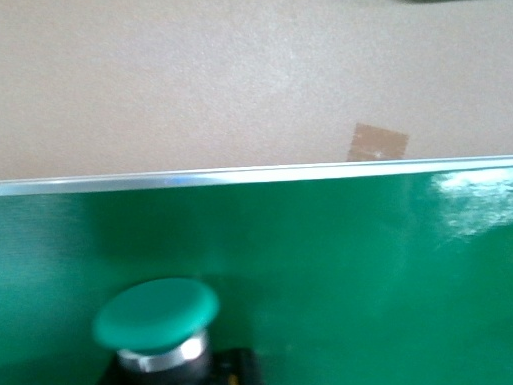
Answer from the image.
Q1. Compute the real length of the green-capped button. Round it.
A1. 0.05 m

